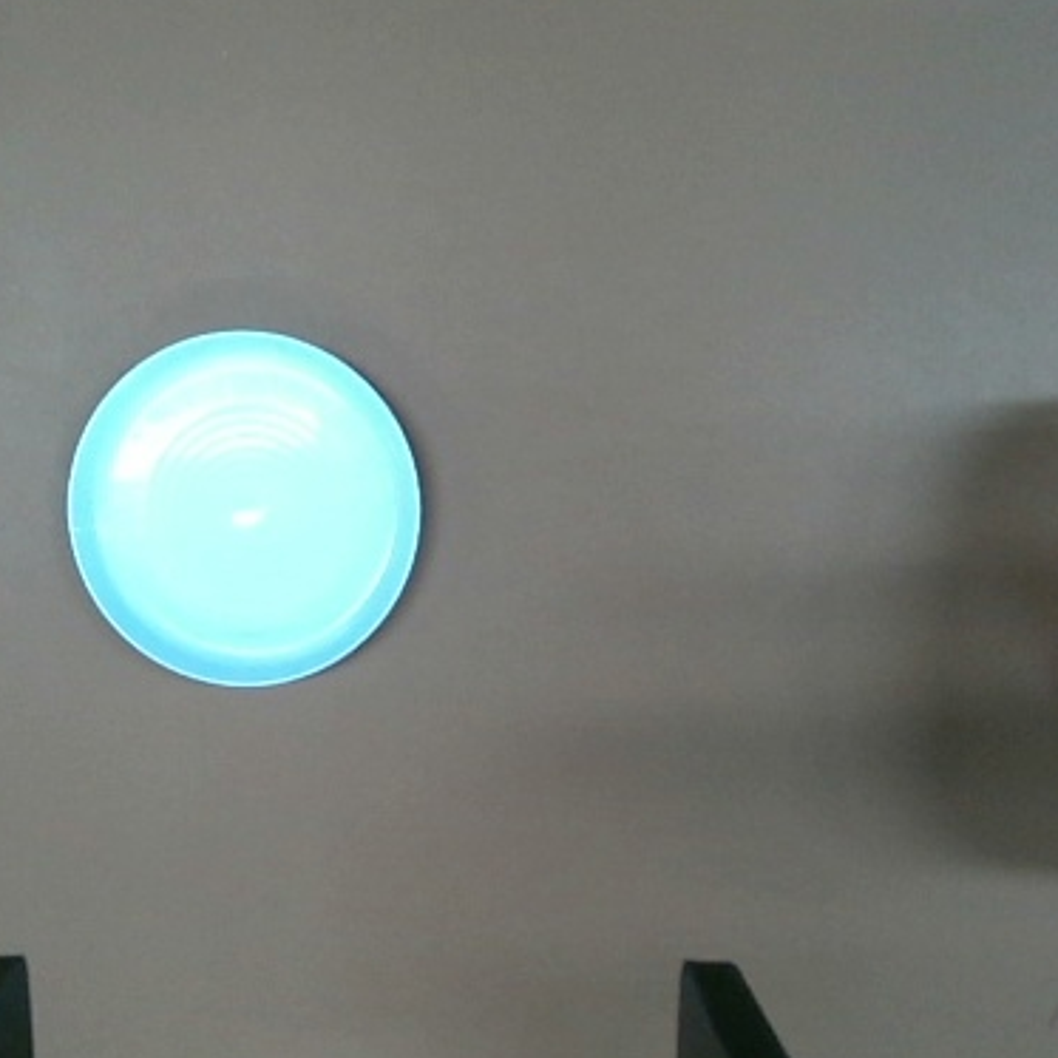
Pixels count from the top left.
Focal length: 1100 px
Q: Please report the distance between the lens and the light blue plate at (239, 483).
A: 586 millimeters
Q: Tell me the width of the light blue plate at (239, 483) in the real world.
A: 186 millimeters
